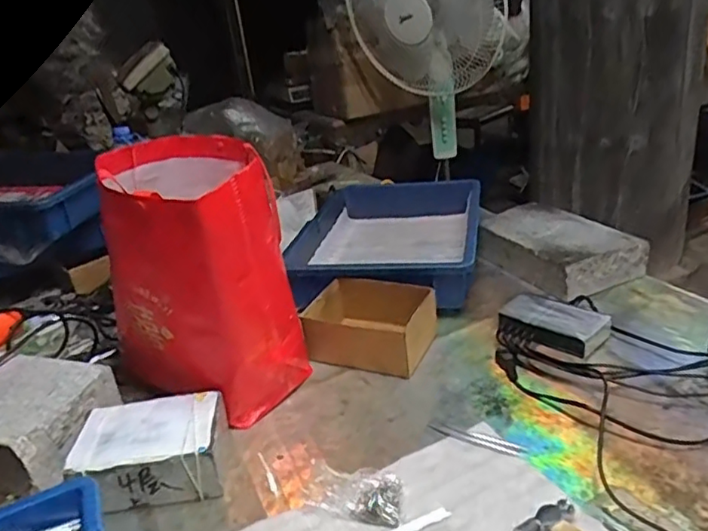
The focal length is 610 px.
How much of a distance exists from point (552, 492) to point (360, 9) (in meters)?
1.181

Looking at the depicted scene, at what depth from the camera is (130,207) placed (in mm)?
584

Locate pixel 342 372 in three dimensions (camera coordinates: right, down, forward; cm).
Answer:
(-1.4, 13.7, 77.2)

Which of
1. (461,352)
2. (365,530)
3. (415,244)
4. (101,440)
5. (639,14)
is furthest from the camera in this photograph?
(639,14)

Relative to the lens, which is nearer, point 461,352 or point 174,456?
point 174,456

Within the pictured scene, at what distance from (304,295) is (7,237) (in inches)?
18.90

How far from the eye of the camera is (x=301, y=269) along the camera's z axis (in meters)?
0.852

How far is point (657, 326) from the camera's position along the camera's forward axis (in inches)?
30.49

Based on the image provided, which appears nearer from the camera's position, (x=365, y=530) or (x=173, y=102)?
(x=365, y=530)

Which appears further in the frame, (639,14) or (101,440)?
(639,14)

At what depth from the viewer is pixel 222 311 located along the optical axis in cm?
63.4

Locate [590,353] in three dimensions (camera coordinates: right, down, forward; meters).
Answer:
(0.286, 0.106, 0.733)

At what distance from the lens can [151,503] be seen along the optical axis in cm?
60.5

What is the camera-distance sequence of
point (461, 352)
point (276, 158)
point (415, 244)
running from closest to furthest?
1. point (461, 352)
2. point (415, 244)
3. point (276, 158)

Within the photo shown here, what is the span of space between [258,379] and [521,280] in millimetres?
442

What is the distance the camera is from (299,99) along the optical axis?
5.701 feet

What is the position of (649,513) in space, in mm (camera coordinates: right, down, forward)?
(259, 217, 531)

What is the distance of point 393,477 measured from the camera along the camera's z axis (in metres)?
0.596

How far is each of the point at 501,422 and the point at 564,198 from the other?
154.2 cm

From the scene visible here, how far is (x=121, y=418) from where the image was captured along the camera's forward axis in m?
0.637

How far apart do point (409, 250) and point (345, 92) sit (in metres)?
0.645

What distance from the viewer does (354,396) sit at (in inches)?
28.80

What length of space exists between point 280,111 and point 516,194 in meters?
0.963
